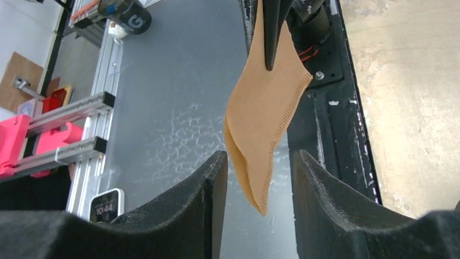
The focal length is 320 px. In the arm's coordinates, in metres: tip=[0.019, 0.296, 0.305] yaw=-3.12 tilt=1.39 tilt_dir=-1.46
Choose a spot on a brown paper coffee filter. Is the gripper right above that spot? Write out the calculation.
Brown paper coffee filter: at (267, 93)
Going straight down, the gripper lands at: (369, 234)
Offset right in the image ≈ -0.003 m
Offset up in the image ≈ 0.042 m
Image right, in the arm's axes = (cos(yaw), sin(yaw)) = (cos(-3.12), sin(-3.12)) = (-1.000, -0.022)
Image up, in the arm's axes = (-sin(yaw), cos(yaw)) = (0.022, -1.000)
Move = offset right × image right + offset up × image up = -0.003 × (-1.000, -0.022) + 0.042 × (0.022, -1.000) = (0.004, -0.042) m
New position = tip + move = (0.019, 0.296) + (0.004, -0.042) = (0.023, 0.254) m
Distance to move = √(0.004² + (-0.042)²) = 0.042 m
Lined up (within 0.02 m)? 0.042 ≥ 0.02, so no
